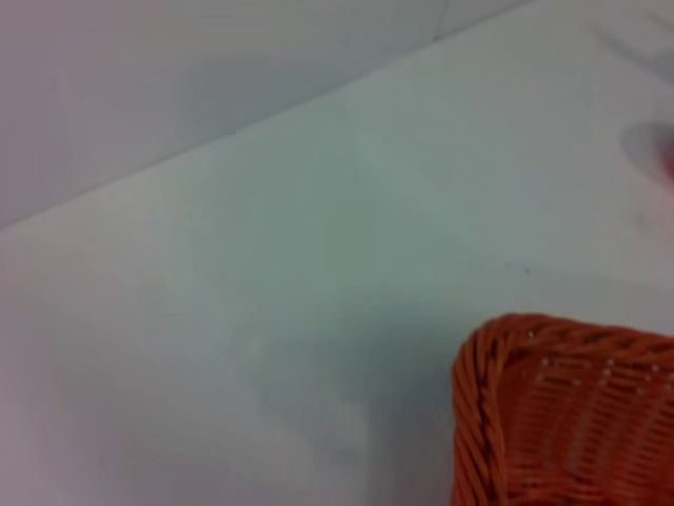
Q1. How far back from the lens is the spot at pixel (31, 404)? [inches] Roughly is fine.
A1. Roughly 13 inches.

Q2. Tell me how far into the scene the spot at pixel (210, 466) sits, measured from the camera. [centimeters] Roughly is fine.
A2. 31 centimeters from the camera.

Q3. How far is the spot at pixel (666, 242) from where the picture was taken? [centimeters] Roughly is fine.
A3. About 42 centimeters from the camera.

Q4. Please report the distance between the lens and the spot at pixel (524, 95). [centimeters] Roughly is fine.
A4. Its depth is about 50 centimeters.

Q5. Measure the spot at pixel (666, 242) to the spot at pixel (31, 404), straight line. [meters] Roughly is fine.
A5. Around 0.39 meters, point to point.

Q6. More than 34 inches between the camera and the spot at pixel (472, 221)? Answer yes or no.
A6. No

